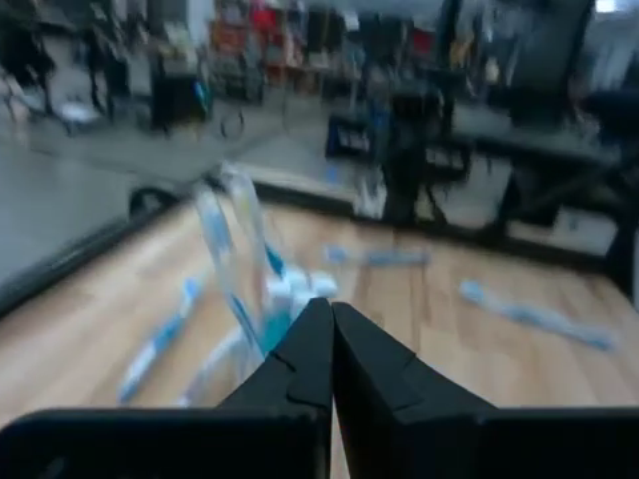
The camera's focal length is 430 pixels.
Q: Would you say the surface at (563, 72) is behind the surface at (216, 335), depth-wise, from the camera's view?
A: Yes.
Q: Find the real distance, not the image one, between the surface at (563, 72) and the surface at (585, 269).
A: 0.531 m.
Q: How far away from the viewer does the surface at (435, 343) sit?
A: 0.463 m.
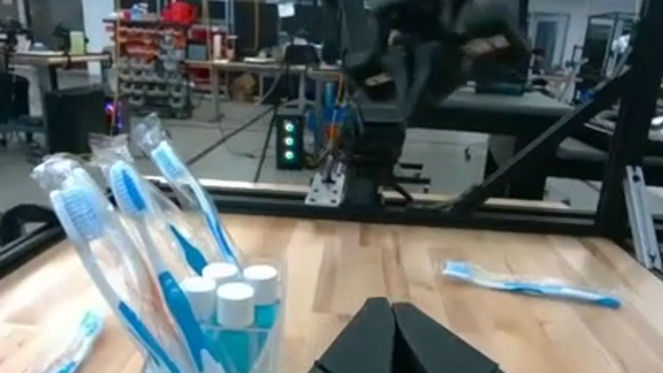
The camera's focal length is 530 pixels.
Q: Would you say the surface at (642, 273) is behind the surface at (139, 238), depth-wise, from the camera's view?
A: Yes.
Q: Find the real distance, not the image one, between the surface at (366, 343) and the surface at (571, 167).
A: 0.803 m.
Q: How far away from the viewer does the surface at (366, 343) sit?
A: 0.083 m.
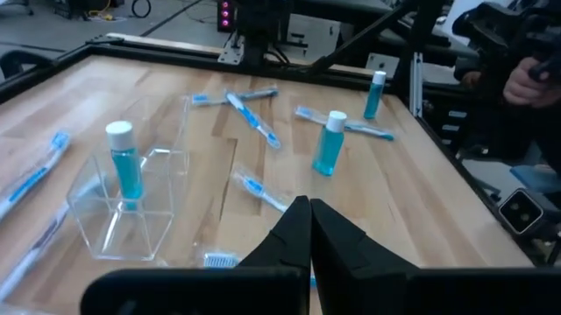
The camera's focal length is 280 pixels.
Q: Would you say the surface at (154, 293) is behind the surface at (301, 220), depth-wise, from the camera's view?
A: No.
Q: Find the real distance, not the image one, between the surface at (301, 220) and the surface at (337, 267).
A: 0.020 m.
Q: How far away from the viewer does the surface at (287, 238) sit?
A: 0.073 m.
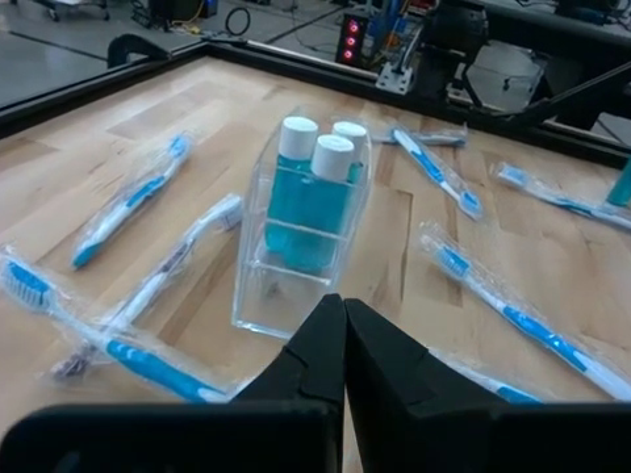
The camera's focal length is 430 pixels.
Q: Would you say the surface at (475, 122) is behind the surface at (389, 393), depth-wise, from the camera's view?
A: Yes.
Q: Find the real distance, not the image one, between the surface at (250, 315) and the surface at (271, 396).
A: 0.193 m.
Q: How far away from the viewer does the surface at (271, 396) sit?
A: 0.060 m.
